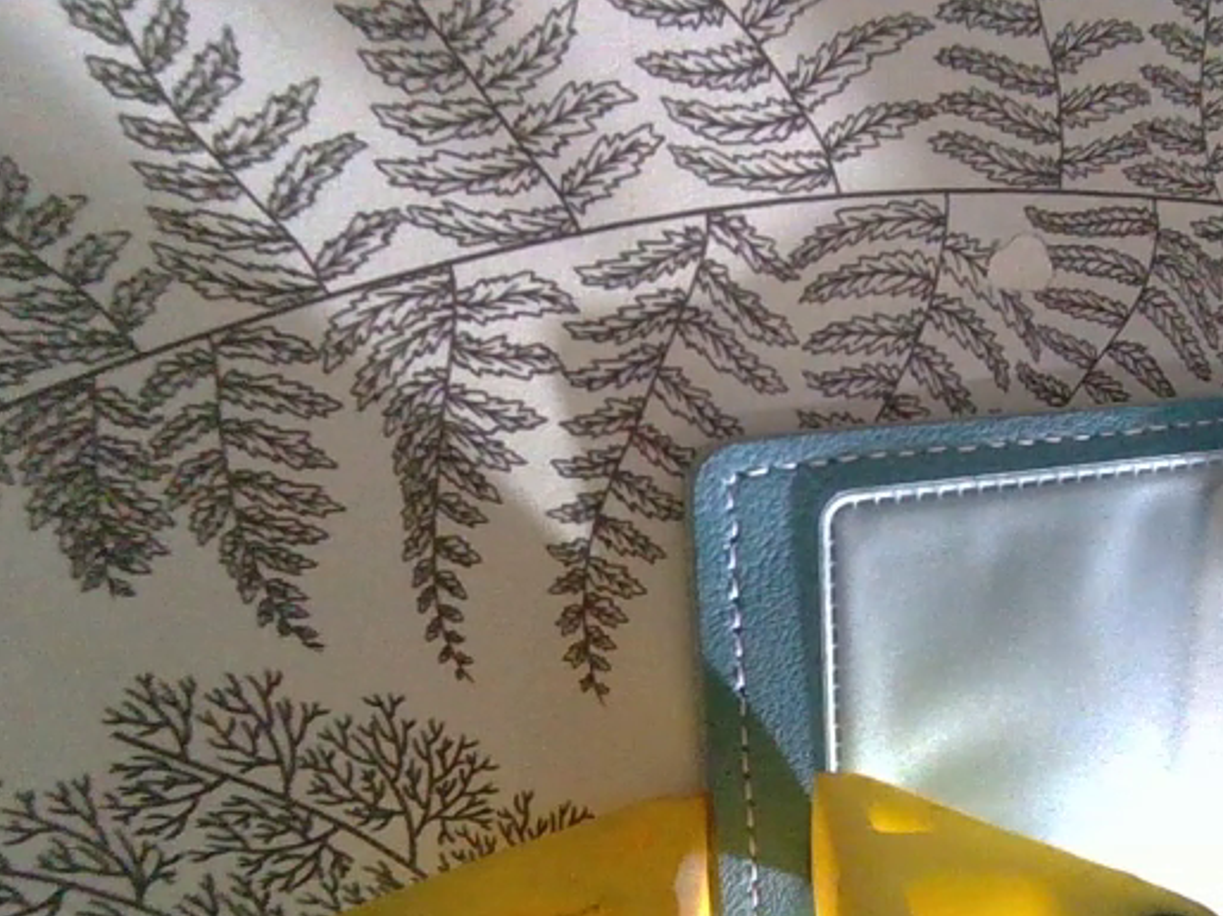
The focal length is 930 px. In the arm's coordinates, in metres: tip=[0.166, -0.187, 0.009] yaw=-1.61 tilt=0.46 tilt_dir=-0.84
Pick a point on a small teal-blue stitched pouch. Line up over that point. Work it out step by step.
Small teal-blue stitched pouch: at (753, 534)
Spot straight below the gripper: (758, 823)
Error right in the picture ~ -0.001 m
Error up in the picture ~ 0.030 m
Picture right, in the arm's axes = (cos(yaw), sin(yaw)) = (cos(-1.61), sin(-1.61)) = (-0.039, -0.999)
Picture up, in the arm's axes = (-sin(yaw), cos(yaw)) = (0.999, -0.039)
Move = error right * picture right + error up * picture up = -0.001 * (-0.039, -0.999) + 0.030 * (0.999, -0.039) = (0.030, 0.000) m
Target = tip + move = (0.166, -0.187) + (0.030, 0.000) = (0.196, -0.187) m
Distance to move = sqrt(0.030**2 + 0.000**2) = 0.030 m
Lined up to begin with (within 0.02 m)? 0.030 >= 0.02, so no
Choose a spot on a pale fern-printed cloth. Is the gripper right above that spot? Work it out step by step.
Pale fern-printed cloth: at (450, 270)
Spot straight below the gripper: (758, 823)
Error right in the picture ~ -0.027 m
Error up in the picture ~ 0.054 m
Picture right, in the arm's axes = (cos(yaw), sin(yaw)) = (cos(-1.61), sin(-1.61)) = (-0.039, -0.999)
Picture up, in the arm's axes = (-sin(yaw), cos(yaw)) = (0.999, -0.039)
Move = error right * picture right + error up * picture up = -0.027 * (-0.039, -0.999) + 0.054 * (0.999, -0.039) = (0.055, 0.025) m
Target = tip + move = (0.166, -0.187) + (0.055, 0.025) = (0.221, -0.162) m
Distance to move = sqrt(0.055**2 + 0.025**2) = 0.060 m
Lined up (within 0.02 m)? 0.060 >= 0.02, so no
